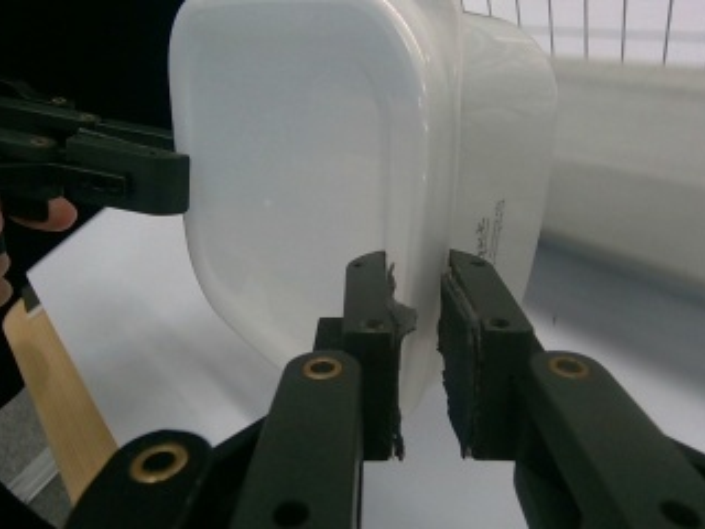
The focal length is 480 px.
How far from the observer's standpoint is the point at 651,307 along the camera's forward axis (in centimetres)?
21.8

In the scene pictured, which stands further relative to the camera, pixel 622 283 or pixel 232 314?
pixel 622 283

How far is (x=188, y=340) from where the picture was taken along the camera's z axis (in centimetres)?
32.5

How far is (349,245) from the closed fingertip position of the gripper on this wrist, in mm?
36

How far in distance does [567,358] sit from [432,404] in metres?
0.169

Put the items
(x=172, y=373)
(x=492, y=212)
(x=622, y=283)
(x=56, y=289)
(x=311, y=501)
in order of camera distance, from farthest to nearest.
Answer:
1. (x=56, y=289)
2. (x=172, y=373)
3. (x=622, y=283)
4. (x=492, y=212)
5. (x=311, y=501)

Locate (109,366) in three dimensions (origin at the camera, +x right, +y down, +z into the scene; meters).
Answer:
(-0.168, 0.071, 0.337)

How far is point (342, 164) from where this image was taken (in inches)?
5.23

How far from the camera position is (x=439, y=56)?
9.6 cm

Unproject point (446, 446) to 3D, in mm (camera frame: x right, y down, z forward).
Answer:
(43, 83, 216)

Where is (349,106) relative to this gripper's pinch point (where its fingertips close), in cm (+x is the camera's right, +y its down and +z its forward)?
(-1.5, -4.6, 1.0)

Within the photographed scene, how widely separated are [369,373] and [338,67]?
80 mm

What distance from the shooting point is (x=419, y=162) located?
0.098 meters

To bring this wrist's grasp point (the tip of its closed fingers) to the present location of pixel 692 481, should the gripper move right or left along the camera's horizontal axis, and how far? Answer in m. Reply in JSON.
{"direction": "right", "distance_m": 0.021}

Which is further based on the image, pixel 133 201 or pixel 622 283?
pixel 622 283

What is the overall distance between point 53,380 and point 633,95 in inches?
17.79

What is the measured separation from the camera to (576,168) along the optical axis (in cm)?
26.9

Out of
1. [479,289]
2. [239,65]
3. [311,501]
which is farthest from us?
[239,65]

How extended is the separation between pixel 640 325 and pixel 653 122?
12.9cm

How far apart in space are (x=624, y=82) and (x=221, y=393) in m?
0.317

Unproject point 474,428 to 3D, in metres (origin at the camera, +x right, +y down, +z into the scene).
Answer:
(0.020, 0.026, 0.076)

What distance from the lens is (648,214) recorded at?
0.760ft

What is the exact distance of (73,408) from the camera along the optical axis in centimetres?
33.8

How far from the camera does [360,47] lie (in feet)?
0.352

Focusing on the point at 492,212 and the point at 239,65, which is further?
the point at 239,65

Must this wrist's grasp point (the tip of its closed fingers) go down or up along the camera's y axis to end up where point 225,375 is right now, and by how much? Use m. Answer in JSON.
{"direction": "down", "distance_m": 0.061}

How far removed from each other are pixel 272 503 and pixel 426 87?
7.8cm
